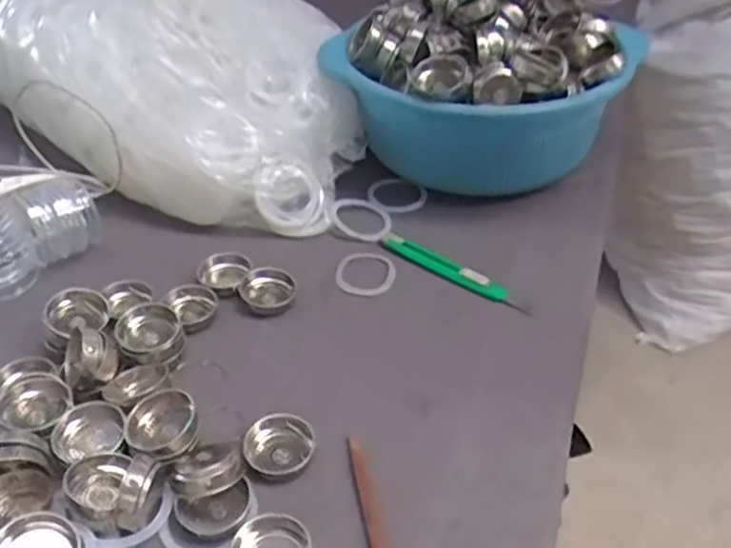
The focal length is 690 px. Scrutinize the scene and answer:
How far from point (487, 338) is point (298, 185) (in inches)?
8.90

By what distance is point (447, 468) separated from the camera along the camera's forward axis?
44.1 cm

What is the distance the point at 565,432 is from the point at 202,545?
24.1 cm

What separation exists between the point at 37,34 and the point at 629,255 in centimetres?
116.8

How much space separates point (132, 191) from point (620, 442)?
3.124 ft

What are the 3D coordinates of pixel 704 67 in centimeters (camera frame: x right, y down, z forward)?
(55.0, -33.6, 112.0)

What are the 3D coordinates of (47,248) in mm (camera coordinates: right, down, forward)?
(-273, -22, 592)

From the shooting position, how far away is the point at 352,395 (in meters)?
0.486

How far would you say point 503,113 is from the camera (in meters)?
0.560

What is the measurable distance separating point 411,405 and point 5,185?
0.434 m

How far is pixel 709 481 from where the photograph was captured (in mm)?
1191

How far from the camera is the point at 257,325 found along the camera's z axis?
53.7 cm

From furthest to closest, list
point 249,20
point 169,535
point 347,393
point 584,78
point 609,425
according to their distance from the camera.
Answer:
1. point 609,425
2. point 249,20
3. point 584,78
4. point 347,393
5. point 169,535

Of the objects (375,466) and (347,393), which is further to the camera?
(347,393)

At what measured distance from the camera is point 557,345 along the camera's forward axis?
53.3cm

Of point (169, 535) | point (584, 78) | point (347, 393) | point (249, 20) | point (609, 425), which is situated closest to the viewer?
point (169, 535)

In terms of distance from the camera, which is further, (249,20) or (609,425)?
(609,425)

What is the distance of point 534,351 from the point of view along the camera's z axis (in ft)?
1.728

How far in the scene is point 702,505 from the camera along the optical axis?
1.168 m

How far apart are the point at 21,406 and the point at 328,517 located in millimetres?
222

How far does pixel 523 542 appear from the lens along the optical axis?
0.400m

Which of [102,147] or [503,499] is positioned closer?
[503,499]

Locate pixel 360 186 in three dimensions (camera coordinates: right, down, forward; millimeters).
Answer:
(-5, -88, 699)
